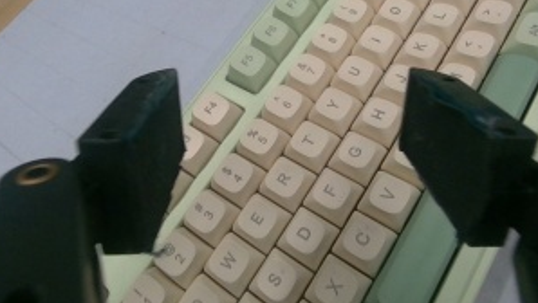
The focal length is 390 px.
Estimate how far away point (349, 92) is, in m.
0.171
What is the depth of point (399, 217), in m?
0.140
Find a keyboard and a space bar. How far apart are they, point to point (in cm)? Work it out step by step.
Keyboard: at (311, 251), depth ≈ 14.1 cm
Space bar: at (414, 267), depth ≈ 13.2 cm
Offset in the image plane ≈ 3.4 cm
Depth offset = 14.1 − 13.2 = 0.9 cm
Straight-line distance = √(offset in the image plane² + depth offset²) = √(3.4² + 0.9²) = 3.5 cm
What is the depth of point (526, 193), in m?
0.077
